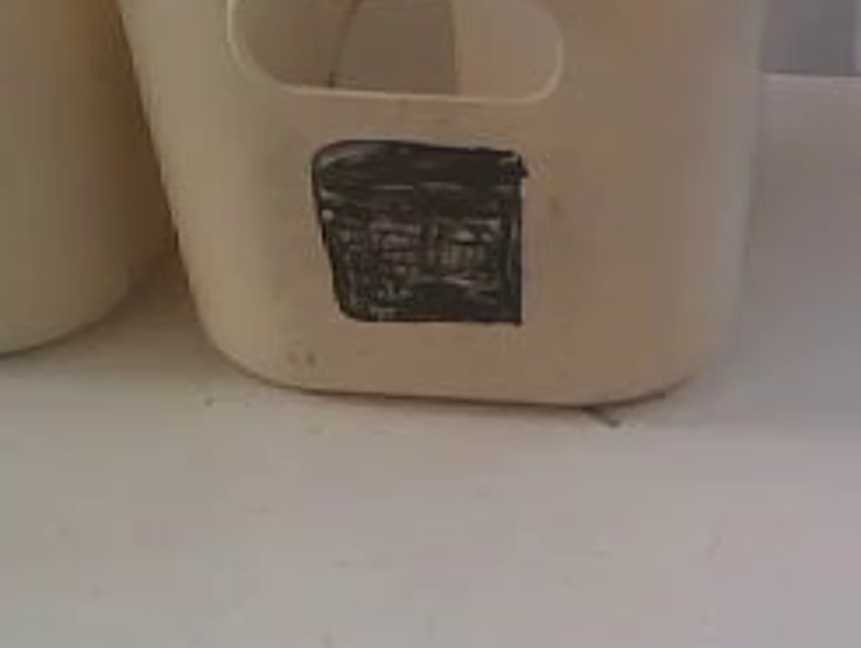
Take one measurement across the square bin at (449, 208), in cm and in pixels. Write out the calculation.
Physical span ≈ 15.8 cm
Edges: (148, 112), (757, 112)
Apparent span = 757 - 148 = 609 px
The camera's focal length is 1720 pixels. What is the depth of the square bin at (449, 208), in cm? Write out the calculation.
Depth = focal length * physical span / apparent span = 1720 * 15.8 / 609 = 44.6 cm
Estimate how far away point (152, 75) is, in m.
0.442
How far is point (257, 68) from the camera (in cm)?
42.5
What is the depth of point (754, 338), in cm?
51.8
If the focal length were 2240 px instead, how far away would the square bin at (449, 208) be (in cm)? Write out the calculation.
Depth = focal length * physical span / apparent span = 2240 * 15.8 / 609 = 58.1 cm
